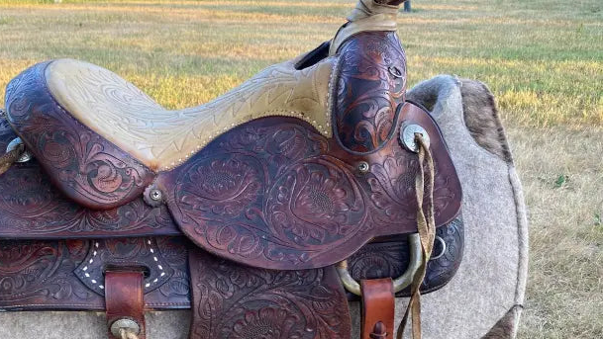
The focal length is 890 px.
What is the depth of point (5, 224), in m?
1.04
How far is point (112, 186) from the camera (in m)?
1.04
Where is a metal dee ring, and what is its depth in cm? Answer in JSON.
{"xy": [397, 281], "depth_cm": 107.0}
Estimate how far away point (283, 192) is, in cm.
105.2
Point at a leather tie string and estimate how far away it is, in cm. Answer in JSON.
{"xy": [416, 282], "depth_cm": 104.4}
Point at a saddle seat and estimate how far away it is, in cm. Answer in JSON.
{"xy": [187, 124], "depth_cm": 113.5}
